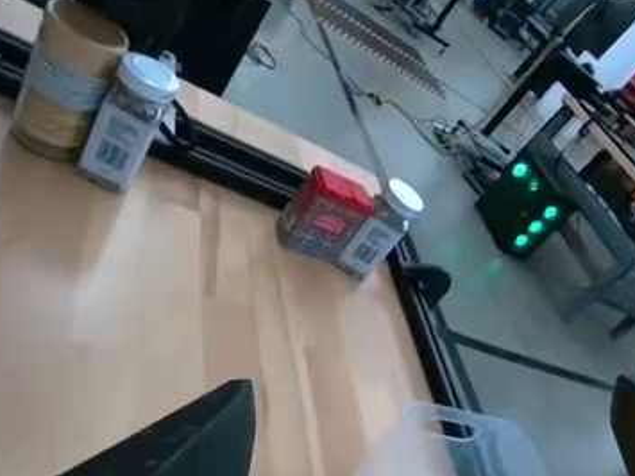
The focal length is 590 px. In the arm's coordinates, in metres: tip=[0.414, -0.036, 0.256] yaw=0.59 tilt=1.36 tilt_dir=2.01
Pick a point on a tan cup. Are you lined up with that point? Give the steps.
Tan cup: pixel (81, 42)
Where the gripper would land if lowered vertically: below the picture
Gap right in the picture: about -0.180 m
Gap up in the picture: about 0.370 m
Picture right, in the arm's axes = (cos(yaw), sin(yaw)) = (cos(0.59), sin(0.59)) = (0.831, 0.556)
Picture up, in the arm's axes = (-sin(yaw), cos(yaw)) = (-0.556, 0.831)
Move = gap right * picture right + gap up * picture up = -0.180 * (0.831, 0.556) + 0.370 * (-0.556, 0.831) = (-0.355, 0.207) m
Target = tip + move = (0.414, -0.036) + (-0.355, 0.207) = (0.059, 0.171) m
Distance to move = sqrt((-0.355)^2 + 0.207^2) = 0.411 m
Lined up (within 0.02 m)? 0.411 >= 0.02, so no
